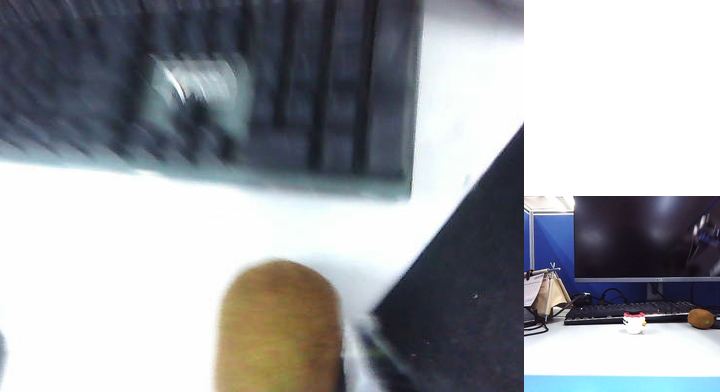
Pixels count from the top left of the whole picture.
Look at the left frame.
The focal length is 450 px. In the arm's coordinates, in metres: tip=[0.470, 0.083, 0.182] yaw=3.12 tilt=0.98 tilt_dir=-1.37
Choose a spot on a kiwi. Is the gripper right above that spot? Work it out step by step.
Kiwi: pixel (278, 325)
Going straight down, the gripper lands at: (263, 337)
Gap right in the picture ≈ 0.006 m
Gap up in the picture ≈ 0.004 m
Picture right, in the arm's axes = (cos(yaw), sin(yaw)) = (cos(3.12), sin(3.12)) = (-1.000, 0.022)
Picture up, in the arm's axes = (-sin(yaw), cos(yaw)) = (-0.022, -1.000)
Move = gap right × picture right + gap up × picture up = 0.006 × (-1.000, 0.022) + 0.004 × (-0.022, -1.000) = (-0.006, -0.004) m
Goal = tip + move = (0.470, 0.083) + (-0.006, -0.004) = (0.464, 0.079) m
Length of the move = √((-0.006)² + (-0.004)²) = 0.007 m
Lined up (within 0.02 m)? 0.007 < 0.02, so yes
